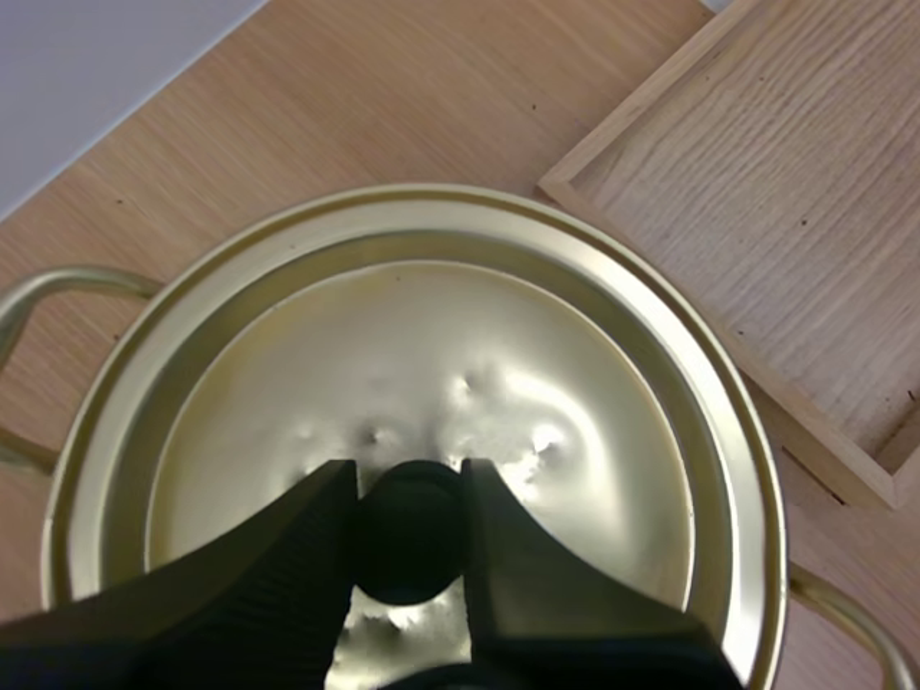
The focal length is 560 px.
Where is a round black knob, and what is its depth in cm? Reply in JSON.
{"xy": [410, 544], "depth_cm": 11.6}
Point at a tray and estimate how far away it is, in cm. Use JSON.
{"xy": [748, 189], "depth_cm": 21.4}
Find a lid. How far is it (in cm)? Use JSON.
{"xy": [433, 347], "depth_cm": 14.2}
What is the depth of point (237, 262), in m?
0.138
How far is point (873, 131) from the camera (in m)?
0.219
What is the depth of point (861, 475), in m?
0.180
